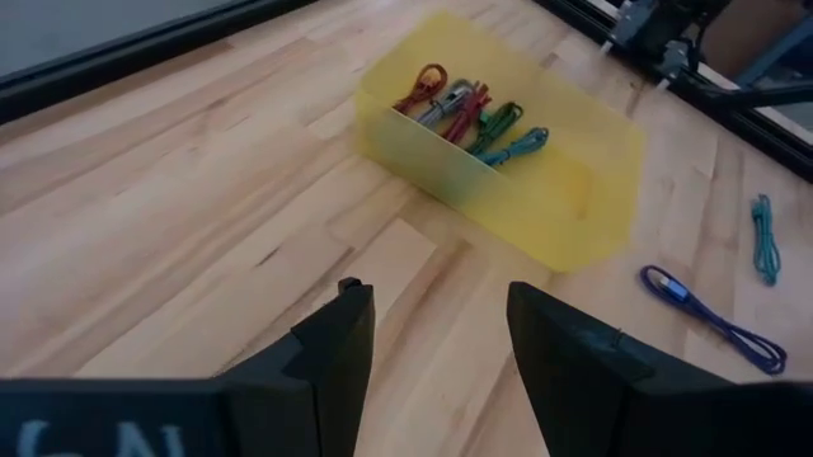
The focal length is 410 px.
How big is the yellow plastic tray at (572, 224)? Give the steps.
True span ≈ 25.8 cm
Edge pixels: (376, 63), (631, 218)
Span in pixels = √((631 - 376)² + (218 - 63)²) = 298 px
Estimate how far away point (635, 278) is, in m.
0.405
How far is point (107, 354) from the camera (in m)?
0.238
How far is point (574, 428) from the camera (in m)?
0.073
